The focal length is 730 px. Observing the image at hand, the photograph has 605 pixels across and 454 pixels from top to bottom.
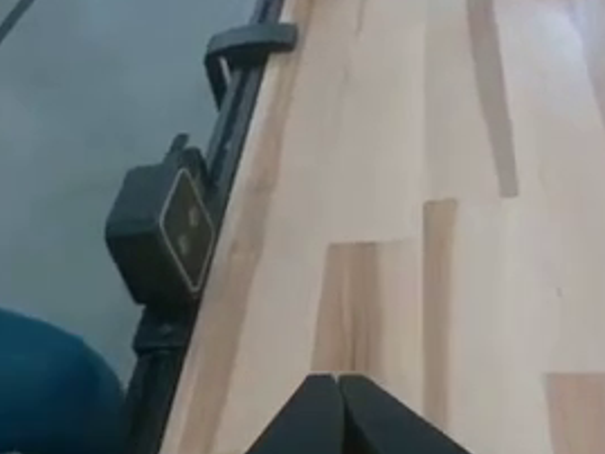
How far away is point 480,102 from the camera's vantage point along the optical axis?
15.88 inches

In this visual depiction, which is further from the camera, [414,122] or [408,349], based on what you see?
[414,122]

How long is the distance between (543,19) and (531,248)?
0.201 meters

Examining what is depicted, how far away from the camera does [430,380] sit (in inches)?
10.81

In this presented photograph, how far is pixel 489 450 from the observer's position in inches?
9.81

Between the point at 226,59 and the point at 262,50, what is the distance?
0.025m

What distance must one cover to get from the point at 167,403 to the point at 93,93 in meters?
2.225

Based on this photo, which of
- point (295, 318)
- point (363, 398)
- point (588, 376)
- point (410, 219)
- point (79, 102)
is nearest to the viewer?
point (363, 398)

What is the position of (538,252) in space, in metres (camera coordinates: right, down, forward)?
(0.100, 0.011, 0.314)

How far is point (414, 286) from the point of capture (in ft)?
1.022

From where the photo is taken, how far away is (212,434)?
10.69 inches

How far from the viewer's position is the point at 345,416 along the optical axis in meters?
0.088

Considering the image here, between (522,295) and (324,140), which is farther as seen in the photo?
(324,140)

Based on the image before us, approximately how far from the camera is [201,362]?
29.9 centimetres

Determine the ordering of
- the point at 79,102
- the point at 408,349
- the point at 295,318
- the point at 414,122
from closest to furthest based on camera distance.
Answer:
the point at 408,349 < the point at 295,318 < the point at 414,122 < the point at 79,102

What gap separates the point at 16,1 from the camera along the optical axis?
10.285ft

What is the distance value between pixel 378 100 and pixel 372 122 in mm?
23

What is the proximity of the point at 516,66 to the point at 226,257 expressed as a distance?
204 millimetres

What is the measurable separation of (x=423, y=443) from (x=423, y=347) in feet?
0.694

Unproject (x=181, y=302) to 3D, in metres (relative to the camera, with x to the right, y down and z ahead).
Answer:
(-0.053, 0.033, 0.312)

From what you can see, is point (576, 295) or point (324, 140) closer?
point (576, 295)

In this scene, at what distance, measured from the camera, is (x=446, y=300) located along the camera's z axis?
0.994ft

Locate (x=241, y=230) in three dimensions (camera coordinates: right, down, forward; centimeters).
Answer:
(-3.0, 0.2, 35.8)
